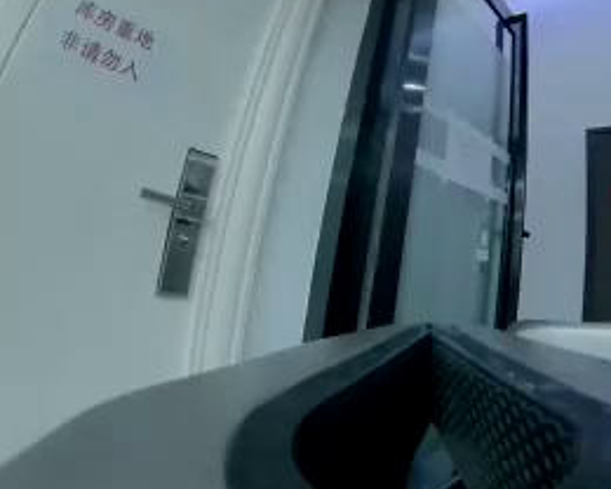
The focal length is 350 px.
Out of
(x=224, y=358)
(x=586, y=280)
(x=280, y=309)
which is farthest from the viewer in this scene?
(x=586, y=280)

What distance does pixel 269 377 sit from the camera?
90 mm

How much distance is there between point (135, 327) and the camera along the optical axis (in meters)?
0.794

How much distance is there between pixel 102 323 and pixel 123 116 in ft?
1.398

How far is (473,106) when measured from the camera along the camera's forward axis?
1.278 meters

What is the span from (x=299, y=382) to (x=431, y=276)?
107.3 cm

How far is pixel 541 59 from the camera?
3467 mm

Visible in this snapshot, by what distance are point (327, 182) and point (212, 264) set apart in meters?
0.407

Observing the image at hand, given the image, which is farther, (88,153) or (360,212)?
(360,212)

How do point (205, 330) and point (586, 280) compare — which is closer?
point (205, 330)

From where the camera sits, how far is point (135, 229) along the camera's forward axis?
0.782 metres

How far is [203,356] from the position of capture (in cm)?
86.4

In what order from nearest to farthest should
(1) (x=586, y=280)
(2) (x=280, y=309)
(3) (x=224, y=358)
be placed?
1. (3) (x=224, y=358)
2. (2) (x=280, y=309)
3. (1) (x=586, y=280)

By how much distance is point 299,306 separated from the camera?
39.90 inches

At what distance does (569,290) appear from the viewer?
3.361 metres

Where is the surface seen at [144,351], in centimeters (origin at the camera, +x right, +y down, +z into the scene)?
(-35.5, 23.8, 80.7)

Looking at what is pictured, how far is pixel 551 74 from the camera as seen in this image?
339.8cm

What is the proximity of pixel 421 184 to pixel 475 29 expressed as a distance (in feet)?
3.118

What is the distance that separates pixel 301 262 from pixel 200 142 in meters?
0.408

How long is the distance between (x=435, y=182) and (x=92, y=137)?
949 millimetres

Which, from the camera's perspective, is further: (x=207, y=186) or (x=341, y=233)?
(x=341, y=233)

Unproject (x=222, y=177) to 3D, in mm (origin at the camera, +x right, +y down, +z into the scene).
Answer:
(-205, -156, 878)

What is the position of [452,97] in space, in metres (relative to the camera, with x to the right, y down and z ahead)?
(0.535, -0.545, 1.163)
